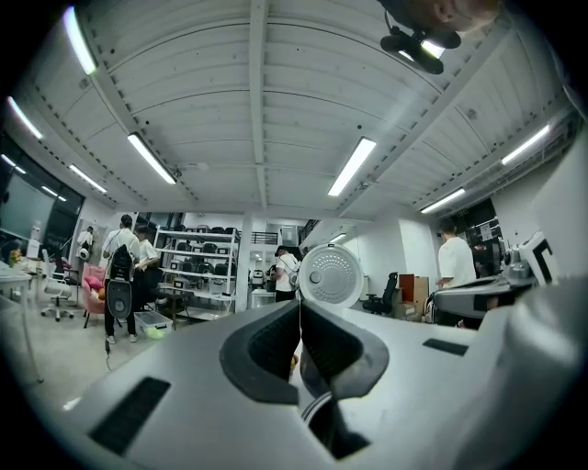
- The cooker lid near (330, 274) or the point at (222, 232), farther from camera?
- The point at (222, 232) is farther.
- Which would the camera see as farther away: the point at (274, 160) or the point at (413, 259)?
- I'd go with the point at (413, 259).
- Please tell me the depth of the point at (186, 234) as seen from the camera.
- The depth is 8.5 ft.
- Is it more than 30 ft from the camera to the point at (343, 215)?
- No.
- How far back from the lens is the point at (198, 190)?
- 9.1 ft or so.
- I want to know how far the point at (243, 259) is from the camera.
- Roughly 9.8 ft.
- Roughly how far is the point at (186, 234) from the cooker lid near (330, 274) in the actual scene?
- Around 10.9 ft, point to point.
